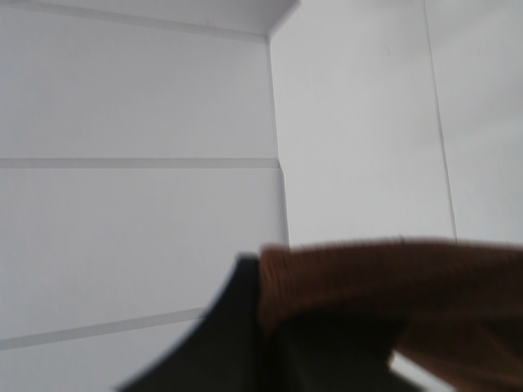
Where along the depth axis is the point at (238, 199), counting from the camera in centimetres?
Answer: 112.0 cm
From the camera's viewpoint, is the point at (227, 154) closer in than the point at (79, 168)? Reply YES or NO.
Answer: NO
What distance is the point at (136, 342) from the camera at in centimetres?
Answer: 94.4 cm
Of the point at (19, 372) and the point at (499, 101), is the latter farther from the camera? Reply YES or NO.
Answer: NO
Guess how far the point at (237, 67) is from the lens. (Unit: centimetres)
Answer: 117.7 cm
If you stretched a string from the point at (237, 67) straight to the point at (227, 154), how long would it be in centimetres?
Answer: 26.4 cm
